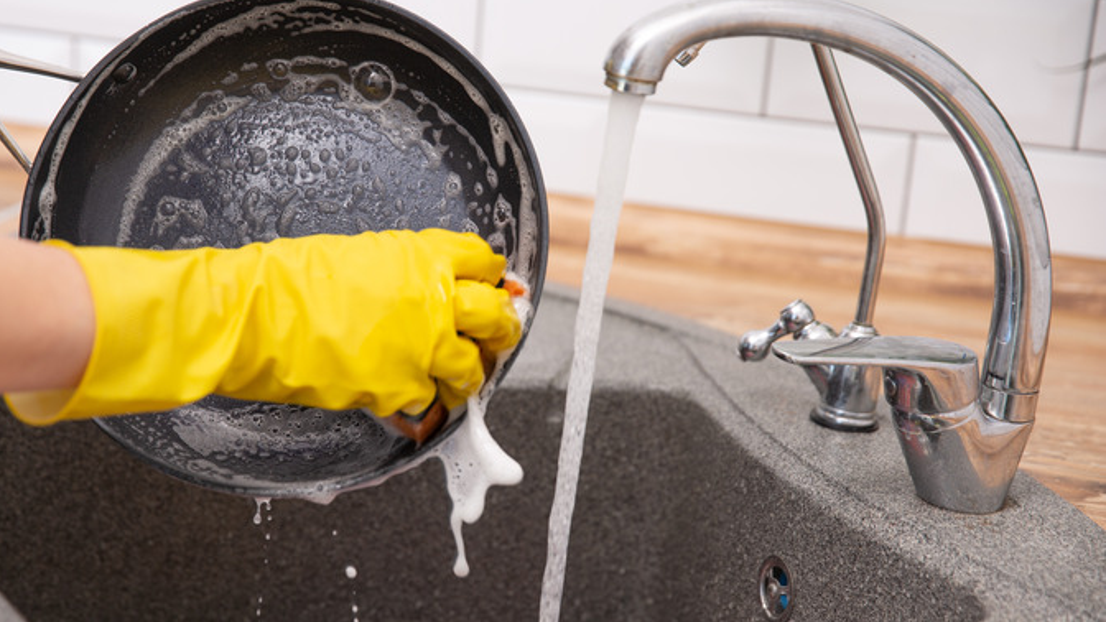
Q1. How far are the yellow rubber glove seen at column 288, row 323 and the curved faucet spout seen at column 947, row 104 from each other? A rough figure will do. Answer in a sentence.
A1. The vector from the yellow rubber glove seen at column 288, row 323 to the curved faucet spout seen at column 947, row 104 has a length of 324 millimetres.

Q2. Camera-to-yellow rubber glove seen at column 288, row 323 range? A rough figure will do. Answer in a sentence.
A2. Along the camera's viewing axis, the yellow rubber glove seen at column 288, row 323 is 727 millimetres out.

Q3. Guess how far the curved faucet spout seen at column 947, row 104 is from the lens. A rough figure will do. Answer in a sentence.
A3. Along the camera's viewing axis, the curved faucet spout seen at column 947, row 104 is 768 millimetres out.

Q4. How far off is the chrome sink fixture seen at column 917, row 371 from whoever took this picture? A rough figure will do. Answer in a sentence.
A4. The depth of the chrome sink fixture seen at column 917, row 371 is 817 millimetres.

